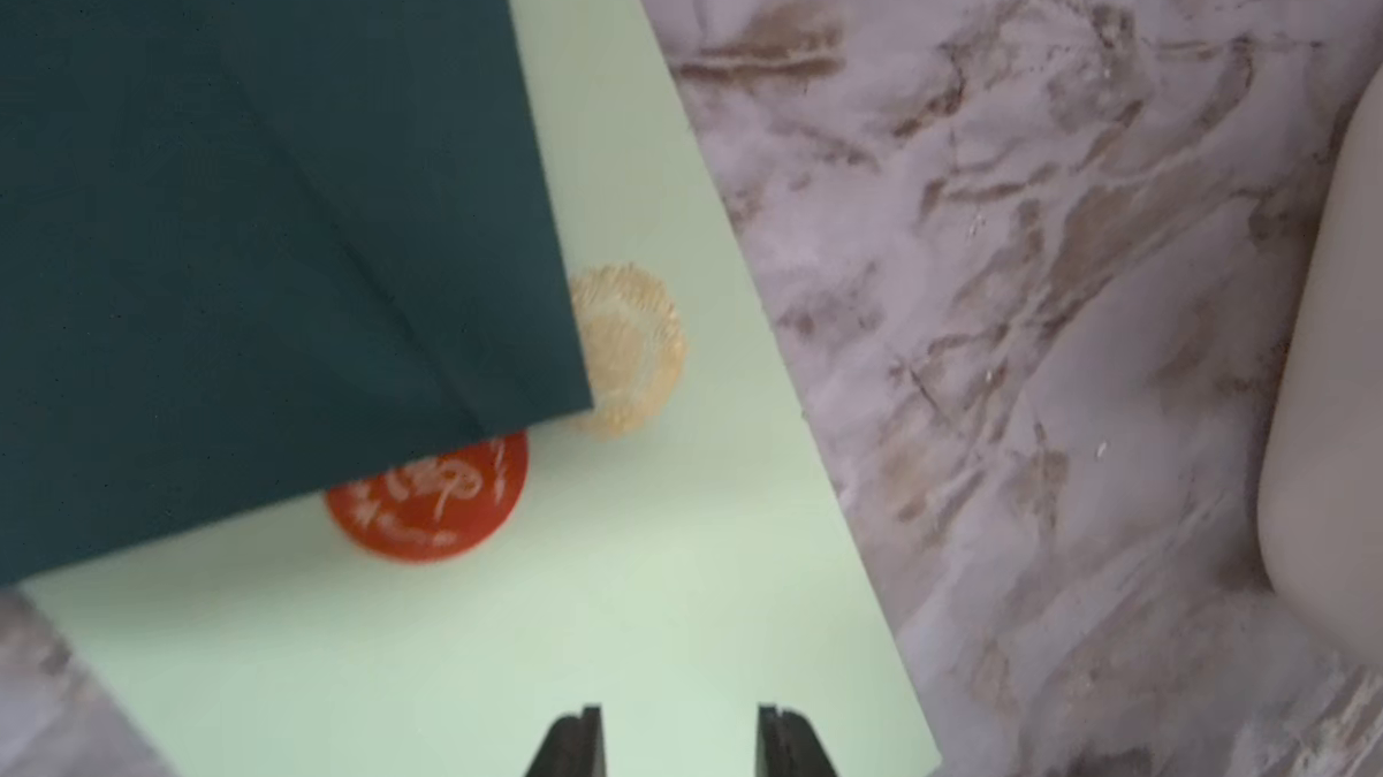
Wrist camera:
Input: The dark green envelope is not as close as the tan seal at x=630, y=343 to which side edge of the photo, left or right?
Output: right
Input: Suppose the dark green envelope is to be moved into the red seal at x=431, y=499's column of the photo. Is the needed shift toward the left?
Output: no
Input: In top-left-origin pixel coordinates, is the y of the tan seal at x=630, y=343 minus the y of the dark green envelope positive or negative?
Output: positive
